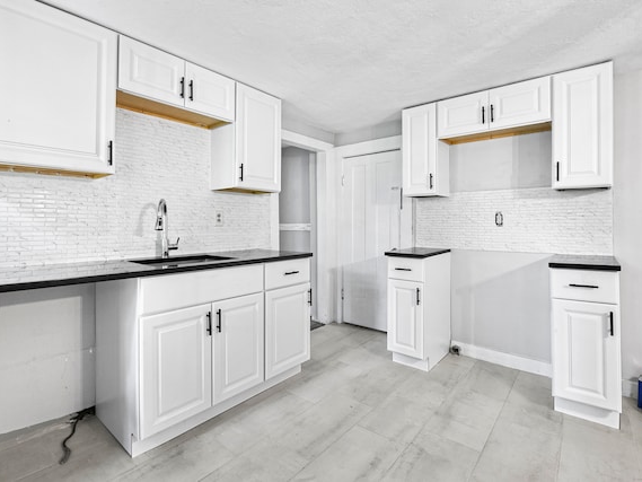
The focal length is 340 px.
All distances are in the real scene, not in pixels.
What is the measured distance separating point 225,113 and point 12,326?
72.9 inches

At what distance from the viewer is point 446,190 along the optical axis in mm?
3211

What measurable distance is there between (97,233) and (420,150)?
2.65 m

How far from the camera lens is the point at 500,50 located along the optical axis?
2.21 meters

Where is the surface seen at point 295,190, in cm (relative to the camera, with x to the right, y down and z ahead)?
(-34, -67, 445)

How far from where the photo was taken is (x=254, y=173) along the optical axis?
2705 millimetres

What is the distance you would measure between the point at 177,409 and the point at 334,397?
3.41 ft

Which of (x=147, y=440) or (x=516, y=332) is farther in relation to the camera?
(x=516, y=332)

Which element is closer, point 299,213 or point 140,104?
point 140,104

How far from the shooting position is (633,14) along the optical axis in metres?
1.86

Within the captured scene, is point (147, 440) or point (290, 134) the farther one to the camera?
point (290, 134)

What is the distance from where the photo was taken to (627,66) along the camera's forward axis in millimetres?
2398

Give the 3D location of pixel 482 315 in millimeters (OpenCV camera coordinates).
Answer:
(1467, 678, 3122)

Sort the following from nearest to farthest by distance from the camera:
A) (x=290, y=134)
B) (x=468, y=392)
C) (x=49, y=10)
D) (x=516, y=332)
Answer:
(x=49, y=10)
(x=468, y=392)
(x=516, y=332)
(x=290, y=134)

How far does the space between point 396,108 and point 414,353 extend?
2242 millimetres

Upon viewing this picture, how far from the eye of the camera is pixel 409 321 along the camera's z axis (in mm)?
2847

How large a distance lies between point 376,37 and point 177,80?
4.26 ft

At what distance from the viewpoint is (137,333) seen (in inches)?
67.5

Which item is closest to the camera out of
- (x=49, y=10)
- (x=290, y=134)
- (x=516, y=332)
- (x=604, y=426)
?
(x=49, y=10)

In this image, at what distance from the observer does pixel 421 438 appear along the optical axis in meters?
1.94

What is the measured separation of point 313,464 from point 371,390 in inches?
35.3

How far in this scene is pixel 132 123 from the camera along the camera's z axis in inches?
89.1

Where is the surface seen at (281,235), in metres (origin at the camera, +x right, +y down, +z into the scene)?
(-0.54, -0.08, 4.57)
